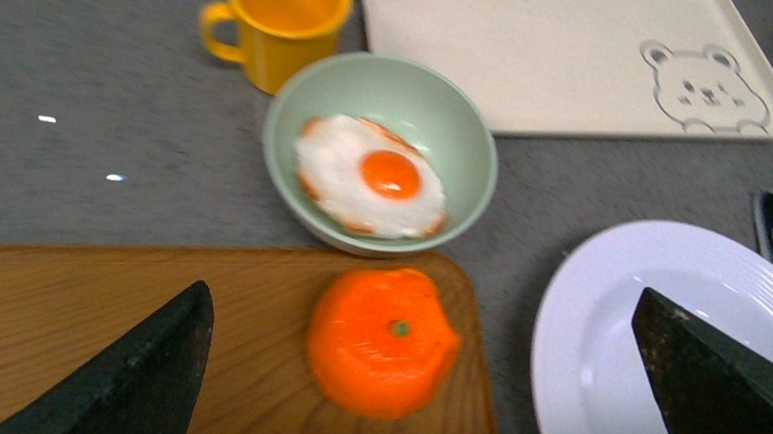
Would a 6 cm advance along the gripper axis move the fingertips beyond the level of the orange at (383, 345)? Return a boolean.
False
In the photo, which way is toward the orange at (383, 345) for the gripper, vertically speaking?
Down.
